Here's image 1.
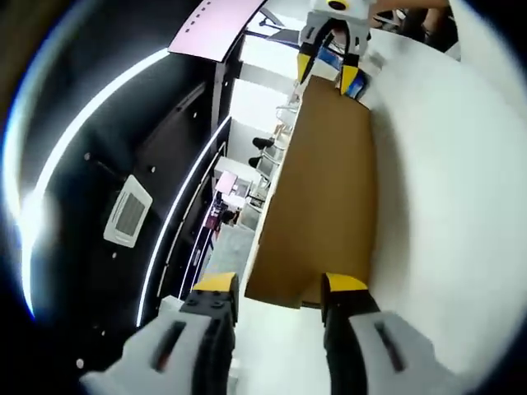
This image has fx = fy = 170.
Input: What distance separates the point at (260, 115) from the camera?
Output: 5179 millimetres
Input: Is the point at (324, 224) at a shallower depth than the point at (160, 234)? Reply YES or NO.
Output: YES
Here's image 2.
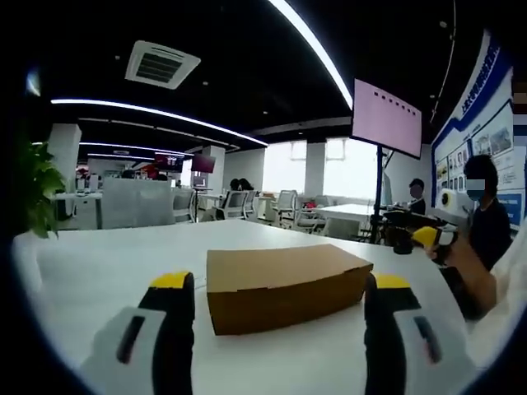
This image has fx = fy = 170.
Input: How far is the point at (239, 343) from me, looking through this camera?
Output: 183 millimetres
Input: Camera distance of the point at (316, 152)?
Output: 5172 millimetres
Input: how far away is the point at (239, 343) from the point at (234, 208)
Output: 2975 millimetres
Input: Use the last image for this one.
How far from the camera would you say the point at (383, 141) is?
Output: 791 millimetres
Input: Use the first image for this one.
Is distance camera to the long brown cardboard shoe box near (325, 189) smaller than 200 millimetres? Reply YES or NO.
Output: YES
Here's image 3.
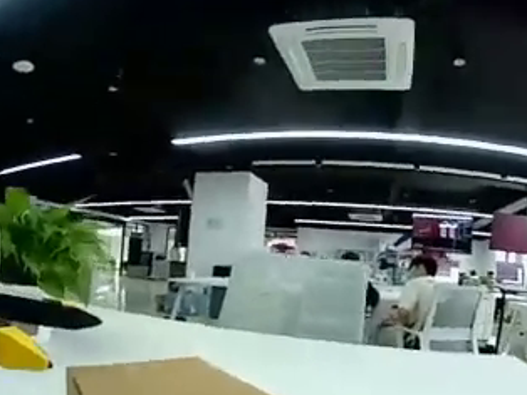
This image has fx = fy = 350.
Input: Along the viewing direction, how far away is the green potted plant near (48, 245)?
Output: 606 millimetres
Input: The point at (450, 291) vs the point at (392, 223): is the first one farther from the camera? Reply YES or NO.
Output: NO
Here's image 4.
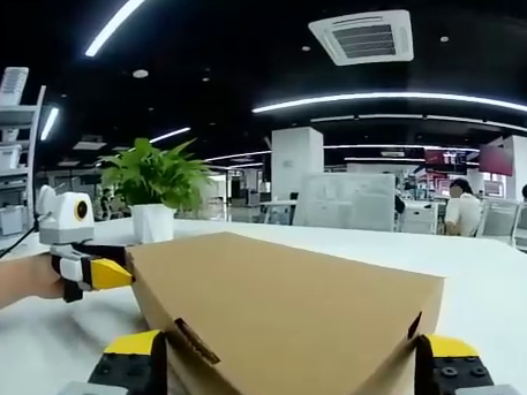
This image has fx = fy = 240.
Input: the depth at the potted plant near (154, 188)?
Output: 643 millimetres
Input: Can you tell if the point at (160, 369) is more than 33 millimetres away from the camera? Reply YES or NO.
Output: YES
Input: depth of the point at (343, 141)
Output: 5691 millimetres
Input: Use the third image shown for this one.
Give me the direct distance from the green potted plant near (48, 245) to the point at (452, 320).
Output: 2363 millimetres
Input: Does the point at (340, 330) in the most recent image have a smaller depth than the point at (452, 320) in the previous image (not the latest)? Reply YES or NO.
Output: YES
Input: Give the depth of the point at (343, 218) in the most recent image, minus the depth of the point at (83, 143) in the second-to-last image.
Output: -3390 millimetres
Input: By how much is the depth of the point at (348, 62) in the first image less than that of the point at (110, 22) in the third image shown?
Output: 2128 millimetres
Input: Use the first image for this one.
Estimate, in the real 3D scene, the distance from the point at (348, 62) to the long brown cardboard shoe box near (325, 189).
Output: 185 millimetres
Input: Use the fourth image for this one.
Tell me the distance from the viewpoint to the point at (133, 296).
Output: 323 millimetres
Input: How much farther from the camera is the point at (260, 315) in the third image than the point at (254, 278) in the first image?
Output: 924 millimetres
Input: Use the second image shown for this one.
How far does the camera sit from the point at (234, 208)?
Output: 3073 millimetres
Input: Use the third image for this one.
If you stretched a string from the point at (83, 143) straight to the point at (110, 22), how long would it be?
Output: 2513 millimetres
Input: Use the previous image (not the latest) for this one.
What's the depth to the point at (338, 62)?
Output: 2452 millimetres
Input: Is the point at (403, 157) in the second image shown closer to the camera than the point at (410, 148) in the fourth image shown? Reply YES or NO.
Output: YES
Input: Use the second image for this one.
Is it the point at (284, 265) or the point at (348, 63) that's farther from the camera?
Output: the point at (348, 63)
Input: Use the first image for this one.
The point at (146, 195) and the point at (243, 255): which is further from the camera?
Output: the point at (146, 195)
